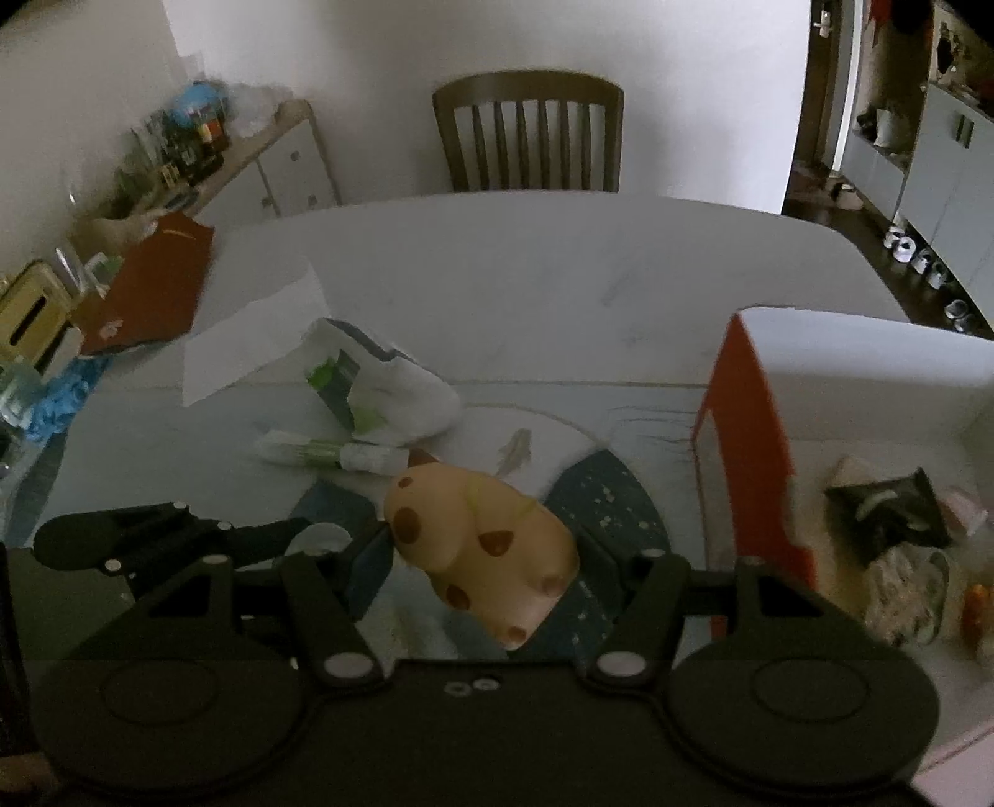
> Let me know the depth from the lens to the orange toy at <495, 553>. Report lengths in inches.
Estimated at 5.0 in.
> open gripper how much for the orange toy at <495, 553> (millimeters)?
Just about 40 mm.
